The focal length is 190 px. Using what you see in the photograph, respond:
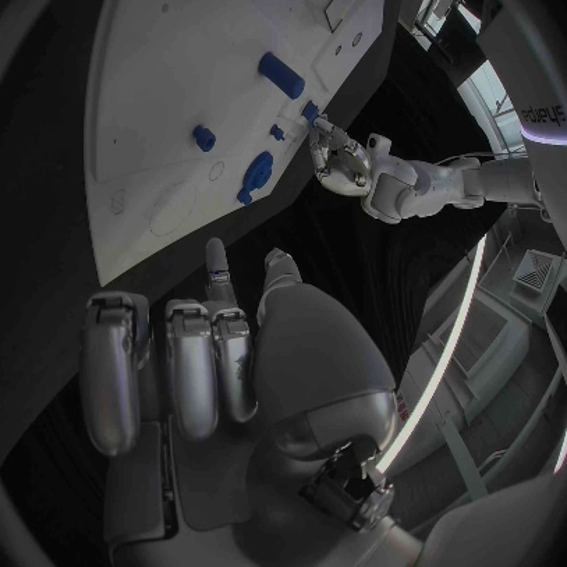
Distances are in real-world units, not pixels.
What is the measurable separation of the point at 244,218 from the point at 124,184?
330mm

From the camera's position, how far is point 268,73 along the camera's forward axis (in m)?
0.112

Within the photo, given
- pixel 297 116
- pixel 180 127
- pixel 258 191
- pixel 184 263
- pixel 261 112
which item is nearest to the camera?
pixel 180 127

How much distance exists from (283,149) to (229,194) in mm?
131

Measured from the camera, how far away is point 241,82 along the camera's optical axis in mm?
112

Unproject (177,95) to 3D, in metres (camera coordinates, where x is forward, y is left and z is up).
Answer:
(0.079, 0.062, 0.092)

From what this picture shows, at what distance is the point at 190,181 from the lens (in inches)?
6.60

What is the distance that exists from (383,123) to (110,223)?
56.31 inches

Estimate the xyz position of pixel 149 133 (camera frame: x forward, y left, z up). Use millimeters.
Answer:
(81, 80, 75)

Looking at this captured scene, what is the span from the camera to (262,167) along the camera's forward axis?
26.3 cm

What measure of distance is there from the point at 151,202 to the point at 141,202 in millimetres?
11

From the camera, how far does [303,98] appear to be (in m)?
0.212

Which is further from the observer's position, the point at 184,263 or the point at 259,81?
the point at 184,263

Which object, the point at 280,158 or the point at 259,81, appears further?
the point at 280,158

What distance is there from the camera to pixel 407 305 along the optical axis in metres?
1.183

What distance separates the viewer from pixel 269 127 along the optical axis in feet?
0.723

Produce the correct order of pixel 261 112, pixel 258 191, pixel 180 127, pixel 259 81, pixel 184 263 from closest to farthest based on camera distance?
pixel 180 127
pixel 259 81
pixel 261 112
pixel 184 263
pixel 258 191

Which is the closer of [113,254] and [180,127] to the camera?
[180,127]

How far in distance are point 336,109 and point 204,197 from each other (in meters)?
0.386

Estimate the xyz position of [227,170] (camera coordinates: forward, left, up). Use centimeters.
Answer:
(21.5, 6.9, 11.6)

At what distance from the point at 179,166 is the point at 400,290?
1.349 m

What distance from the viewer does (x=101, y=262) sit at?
4.67 inches

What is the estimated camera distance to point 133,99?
0.058m
